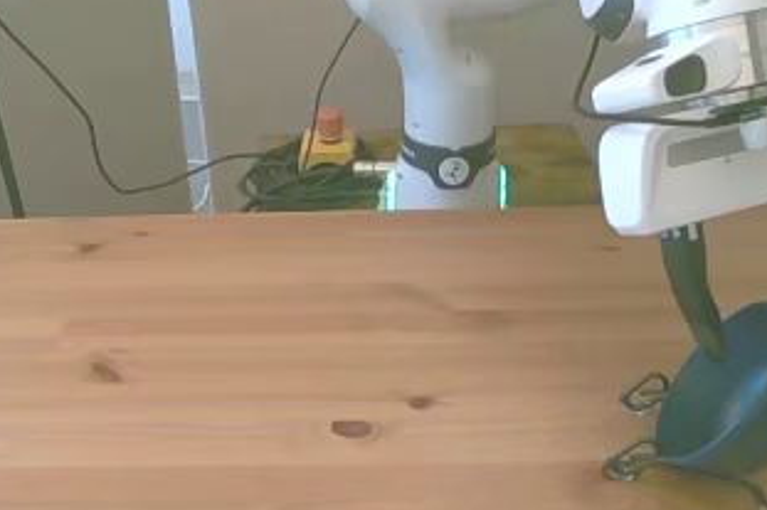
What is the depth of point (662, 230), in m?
0.65
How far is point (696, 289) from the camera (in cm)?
64.4
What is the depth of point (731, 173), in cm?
63.9
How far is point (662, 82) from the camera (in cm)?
60.2
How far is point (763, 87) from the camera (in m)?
0.63
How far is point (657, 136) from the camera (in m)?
0.61
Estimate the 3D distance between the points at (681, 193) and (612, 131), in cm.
5.9
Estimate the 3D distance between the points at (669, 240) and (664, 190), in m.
0.04
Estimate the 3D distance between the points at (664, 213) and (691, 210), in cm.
2.2
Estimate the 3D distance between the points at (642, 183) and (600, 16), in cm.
16.0
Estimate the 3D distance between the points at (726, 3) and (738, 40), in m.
0.02
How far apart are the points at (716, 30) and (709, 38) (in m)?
0.006
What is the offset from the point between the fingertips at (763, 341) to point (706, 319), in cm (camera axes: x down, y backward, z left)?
-1.6, 2.8, 5.1
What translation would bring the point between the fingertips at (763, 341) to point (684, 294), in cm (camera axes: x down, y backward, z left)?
-3.3, 1.8, 6.2
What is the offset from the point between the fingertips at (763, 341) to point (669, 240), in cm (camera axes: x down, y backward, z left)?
-6.9, 3.1, 7.6
